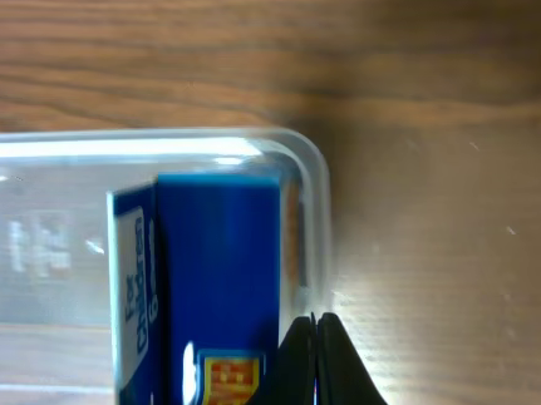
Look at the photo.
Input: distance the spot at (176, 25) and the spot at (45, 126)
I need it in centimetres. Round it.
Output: That's roughly 11 centimetres.
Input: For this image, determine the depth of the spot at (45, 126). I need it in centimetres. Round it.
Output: Its depth is about 29 centimetres.
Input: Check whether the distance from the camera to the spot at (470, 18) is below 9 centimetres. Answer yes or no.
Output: no
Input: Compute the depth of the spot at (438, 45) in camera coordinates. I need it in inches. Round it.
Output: Maybe 9 inches.
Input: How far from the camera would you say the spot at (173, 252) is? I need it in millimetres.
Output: The depth is 124 millimetres.
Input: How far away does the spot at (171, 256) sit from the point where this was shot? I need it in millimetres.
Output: That's 124 millimetres.
